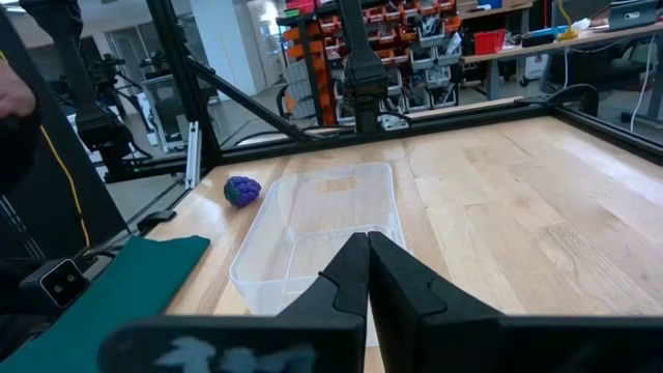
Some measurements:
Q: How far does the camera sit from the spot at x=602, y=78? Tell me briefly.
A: Seen from the camera, the spot at x=602, y=78 lies at a depth of 2.30 m.
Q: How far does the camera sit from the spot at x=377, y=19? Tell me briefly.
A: Seen from the camera, the spot at x=377, y=19 lies at a depth of 1.96 m.
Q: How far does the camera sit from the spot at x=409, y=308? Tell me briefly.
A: Seen from the camera, the spot at x=409, y=308 lies at a depth of 0.06 m.
